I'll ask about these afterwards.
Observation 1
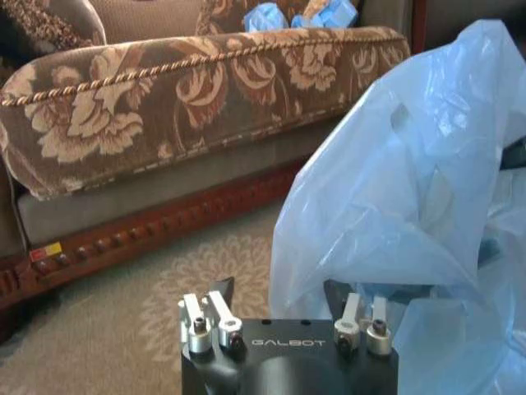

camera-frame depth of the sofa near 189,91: 0.644m
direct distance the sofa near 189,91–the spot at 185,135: 0.079m
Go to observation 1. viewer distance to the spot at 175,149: 0.643m
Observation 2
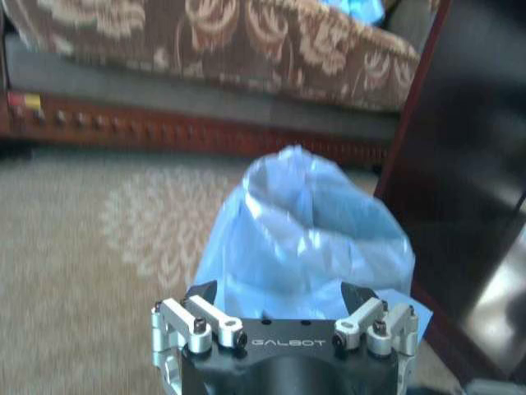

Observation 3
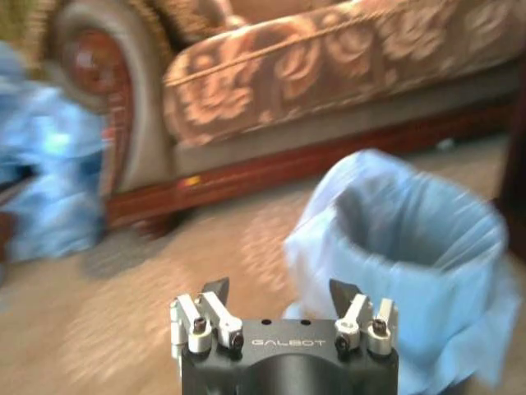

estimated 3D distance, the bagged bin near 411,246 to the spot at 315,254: 0.183m
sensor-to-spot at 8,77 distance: 1.139m
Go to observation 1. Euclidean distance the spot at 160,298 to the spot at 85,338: 0.171m
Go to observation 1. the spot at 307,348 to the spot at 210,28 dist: 1.350m
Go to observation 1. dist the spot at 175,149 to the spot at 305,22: 0.759m
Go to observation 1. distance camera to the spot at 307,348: 0.121m
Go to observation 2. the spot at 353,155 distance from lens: 1.168m
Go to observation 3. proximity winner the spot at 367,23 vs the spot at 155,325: the spot at 155,325
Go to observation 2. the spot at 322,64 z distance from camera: 0.837m
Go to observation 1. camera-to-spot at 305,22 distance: 1.110m
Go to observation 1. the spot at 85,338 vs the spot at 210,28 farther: the spot at 210,28
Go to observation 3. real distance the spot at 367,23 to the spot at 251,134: 0.427m
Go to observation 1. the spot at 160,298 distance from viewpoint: 0.691m
